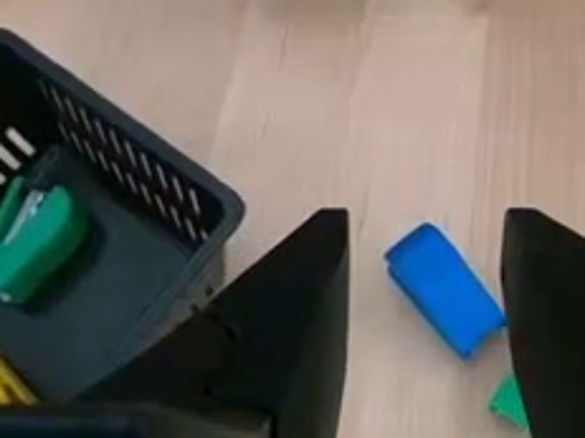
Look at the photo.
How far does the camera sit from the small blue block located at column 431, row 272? Roughly 24.6 centimeters from the viewpoint.
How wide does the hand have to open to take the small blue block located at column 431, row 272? Approximately 1.9 centimeters.
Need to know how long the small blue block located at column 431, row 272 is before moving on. close to 3.8 centimeters
